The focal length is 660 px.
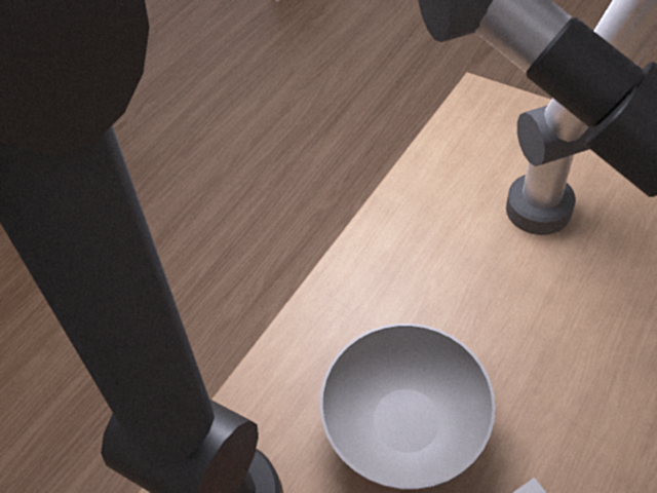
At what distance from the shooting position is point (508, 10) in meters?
0.47

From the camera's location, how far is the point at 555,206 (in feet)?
2.72

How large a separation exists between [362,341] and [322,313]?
10.0 cm

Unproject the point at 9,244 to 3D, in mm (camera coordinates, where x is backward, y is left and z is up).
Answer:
(-1758, 855, 4)

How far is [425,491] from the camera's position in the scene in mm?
675

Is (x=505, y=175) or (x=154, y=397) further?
(x=505, y=175)

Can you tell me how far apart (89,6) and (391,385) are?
57.6cm

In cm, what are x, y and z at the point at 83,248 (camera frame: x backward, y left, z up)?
(-31.7, 11.8, -0.1)

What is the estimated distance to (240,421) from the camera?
51.8cm

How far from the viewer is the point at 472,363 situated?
2.289ft

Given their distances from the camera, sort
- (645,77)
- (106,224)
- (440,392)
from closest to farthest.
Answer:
(106,224), (645,77), (440,392)

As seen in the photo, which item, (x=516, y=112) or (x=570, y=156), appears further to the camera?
(x=516, y=112)

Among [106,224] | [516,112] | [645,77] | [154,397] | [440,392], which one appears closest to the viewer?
[106,224]

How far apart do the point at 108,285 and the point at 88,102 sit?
4.42 inches

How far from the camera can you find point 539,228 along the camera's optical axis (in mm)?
832

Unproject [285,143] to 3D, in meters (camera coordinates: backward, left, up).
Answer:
(-1.878, 0.122, 0.296)

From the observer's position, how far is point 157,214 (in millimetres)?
1769

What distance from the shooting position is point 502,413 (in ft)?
2.34

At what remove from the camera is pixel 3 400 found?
148.6 cm

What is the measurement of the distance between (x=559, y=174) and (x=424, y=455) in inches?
14.23

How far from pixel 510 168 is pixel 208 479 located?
61.6cm

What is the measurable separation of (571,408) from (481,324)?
0.14 meters
